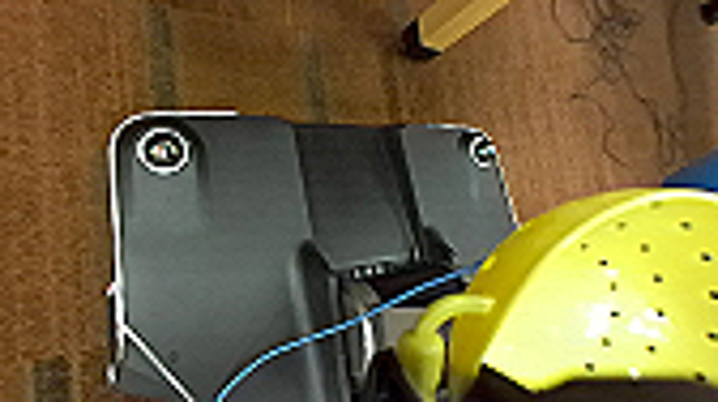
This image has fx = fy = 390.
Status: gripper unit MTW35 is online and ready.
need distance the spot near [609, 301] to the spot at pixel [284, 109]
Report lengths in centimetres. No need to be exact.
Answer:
80 centimeters.
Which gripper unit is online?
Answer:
Unit MTW35
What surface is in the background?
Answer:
A brown, wood-like surface
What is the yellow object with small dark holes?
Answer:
It is a curved, glossy yellow item that looks like a perforated plastic shell or colander.
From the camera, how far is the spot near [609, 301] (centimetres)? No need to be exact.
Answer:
15 centimeters.
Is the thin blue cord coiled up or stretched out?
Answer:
The blue cord is stretched out in a gentle curve.
